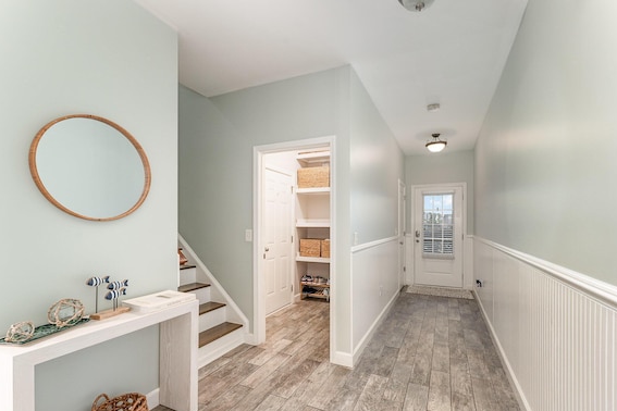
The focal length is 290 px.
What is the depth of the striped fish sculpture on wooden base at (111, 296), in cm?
158.6
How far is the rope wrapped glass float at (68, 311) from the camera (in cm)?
142.2
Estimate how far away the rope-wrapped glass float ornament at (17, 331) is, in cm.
121.8
